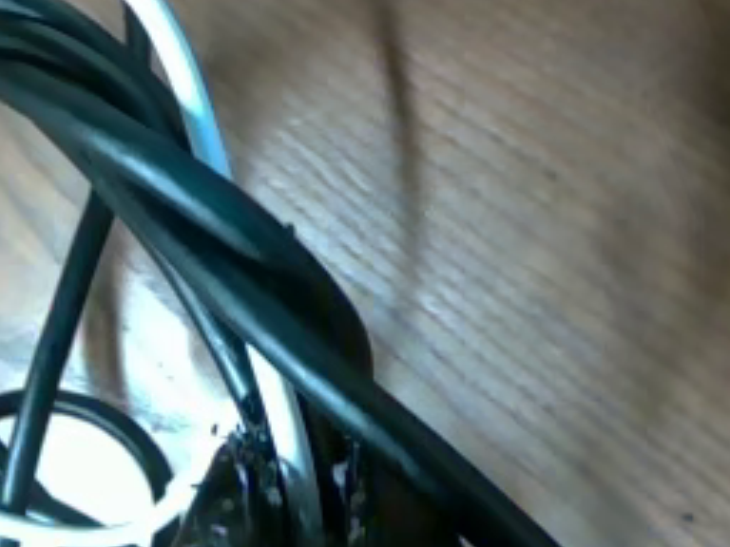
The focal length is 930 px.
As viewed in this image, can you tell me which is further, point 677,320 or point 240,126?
point 240,126

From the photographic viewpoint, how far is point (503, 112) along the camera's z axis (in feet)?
0.597

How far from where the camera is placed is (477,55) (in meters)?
0.183

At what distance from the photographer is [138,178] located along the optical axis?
9.1 cm

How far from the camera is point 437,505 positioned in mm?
84

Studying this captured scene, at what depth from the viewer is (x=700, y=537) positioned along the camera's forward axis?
0.581 ft

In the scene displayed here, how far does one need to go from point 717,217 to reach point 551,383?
4.3 cm

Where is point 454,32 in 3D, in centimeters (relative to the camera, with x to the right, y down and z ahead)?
(1.8, -4.8, 18.3)

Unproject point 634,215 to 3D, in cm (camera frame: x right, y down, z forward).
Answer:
(4.9, -1.1, 17.7)

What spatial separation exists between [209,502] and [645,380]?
0.114 m

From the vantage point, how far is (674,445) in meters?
0.177

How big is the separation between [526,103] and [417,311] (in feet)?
0.151

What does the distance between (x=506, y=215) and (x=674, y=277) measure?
32mm

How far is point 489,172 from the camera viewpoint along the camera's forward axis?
0.183 metres

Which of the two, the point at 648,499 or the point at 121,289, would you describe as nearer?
the point at 648,499

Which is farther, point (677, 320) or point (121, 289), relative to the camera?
point (121, 289)

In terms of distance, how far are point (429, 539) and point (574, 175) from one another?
115 mm

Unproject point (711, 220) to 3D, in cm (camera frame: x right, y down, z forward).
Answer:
(6.2, -1.0, 17.3)

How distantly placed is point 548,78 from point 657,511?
8.2 cm

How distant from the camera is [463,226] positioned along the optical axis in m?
0.185

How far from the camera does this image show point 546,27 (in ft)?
0.587
